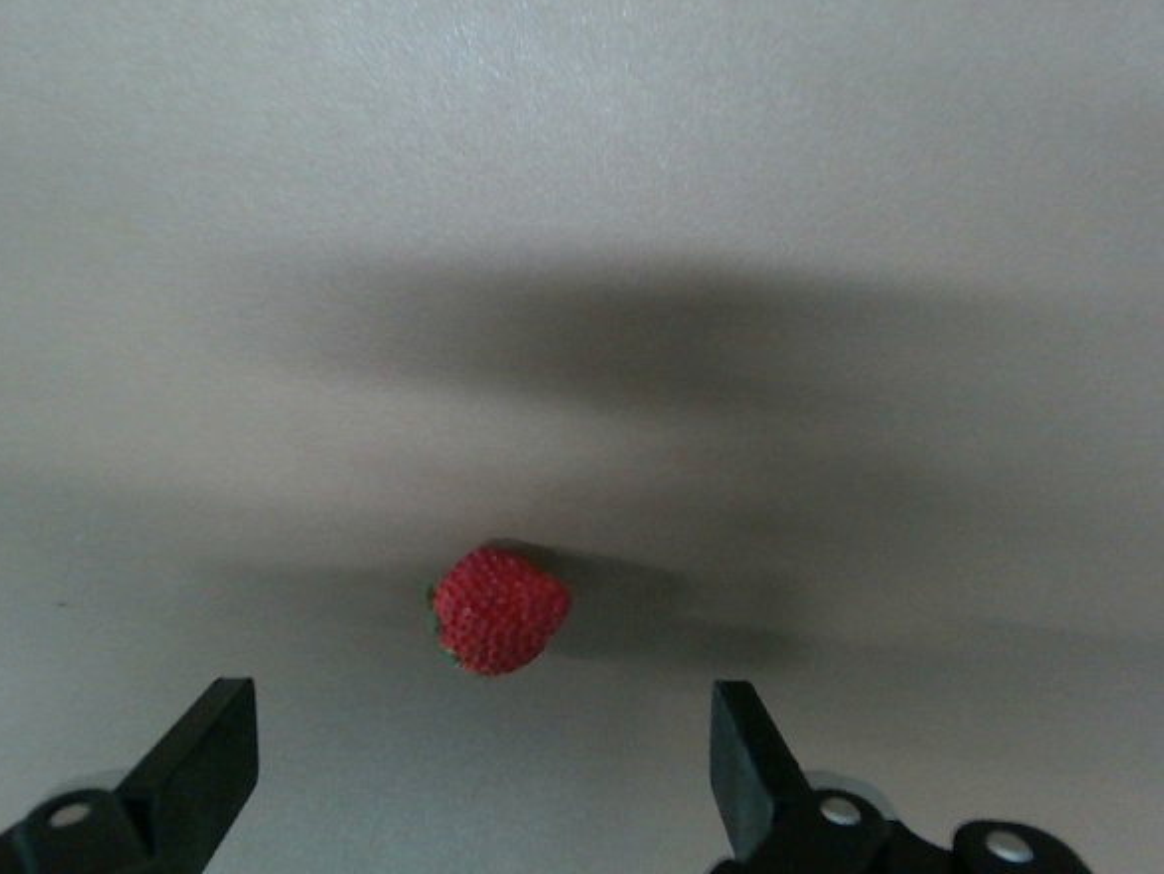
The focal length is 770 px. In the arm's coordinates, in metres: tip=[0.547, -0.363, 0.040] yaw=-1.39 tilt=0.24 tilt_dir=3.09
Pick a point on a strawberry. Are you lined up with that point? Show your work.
Strawberry: pixel (499, 606)
Where the gripper would land: (496, 636)
Error right in the picture ≈ 0.001 m
Error up in the picture ≈ 0.006 m
Picture right, in the arm's axes = (cos(yaw), sin(yaw)) = (cos(-1.39), sin(-1.39)) = (0.180, -0.984)
Picture up, in the arm's axes = (-sin(yaw), cos(yaw)) = (0.984, 0.180)
Move = error right * picture right + error up * picture up = 0.001 * (0.180, -0.984) + 0.006 * (0.984, 0.180) = (0.006, 0.000) m
New position = tip + move = (0.547, -0.363) + (0.006, 0.000) = (0.553, -0.363) m
Distance to move = sqrt(0.006^2 + 0.000^2) = 0.006 m
Lined up (within 0.02 m)? 0.006 < 0.02, so yes
